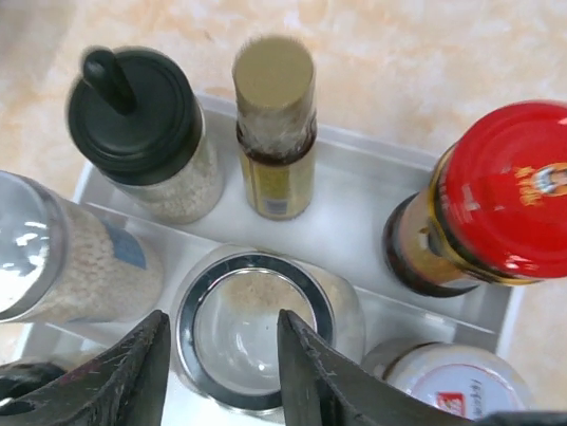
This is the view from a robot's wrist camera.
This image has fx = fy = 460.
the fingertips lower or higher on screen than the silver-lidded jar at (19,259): Lower.
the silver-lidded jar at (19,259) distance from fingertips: 7.8 centimeters.
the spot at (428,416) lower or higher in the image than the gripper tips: Lower.
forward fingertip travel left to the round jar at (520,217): 3.3 centimeters.
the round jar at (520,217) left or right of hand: Right.
